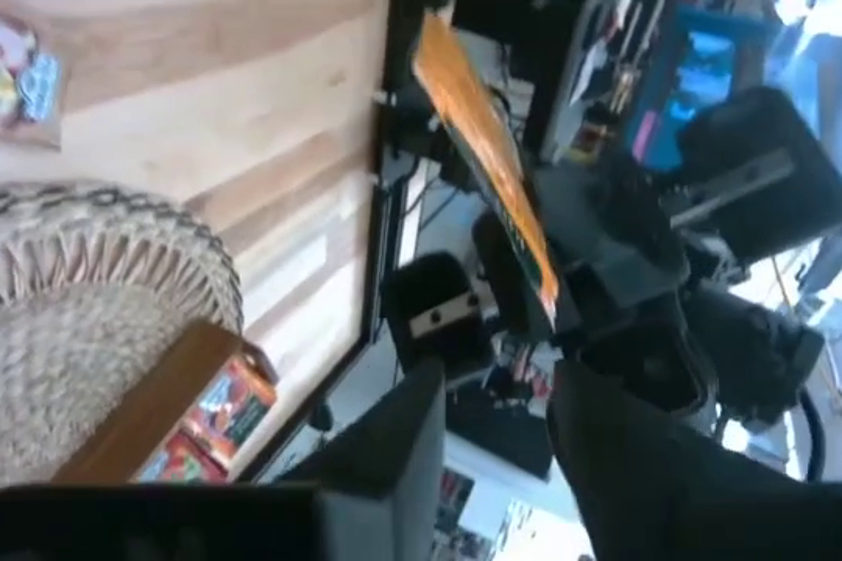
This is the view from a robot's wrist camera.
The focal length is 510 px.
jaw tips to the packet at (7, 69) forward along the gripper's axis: 0.163 m
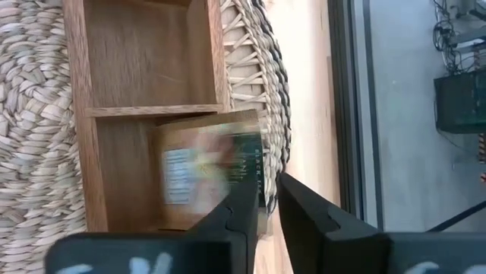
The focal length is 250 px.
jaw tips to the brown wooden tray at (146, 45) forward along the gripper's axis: 0.078 m
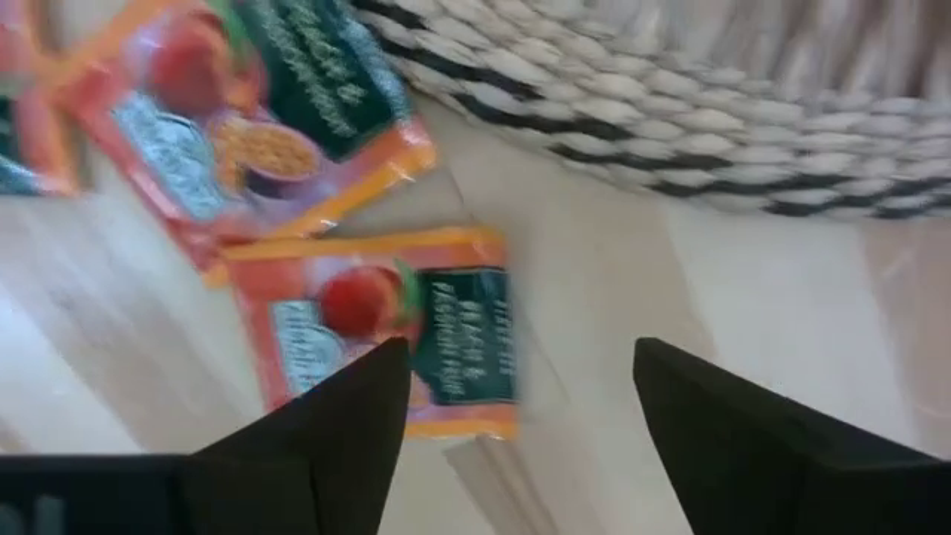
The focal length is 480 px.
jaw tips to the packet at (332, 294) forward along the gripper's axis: 0.025 m
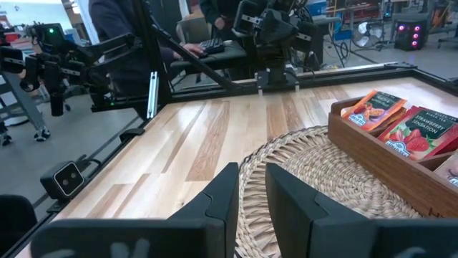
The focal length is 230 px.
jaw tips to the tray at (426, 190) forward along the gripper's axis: 0.104 m
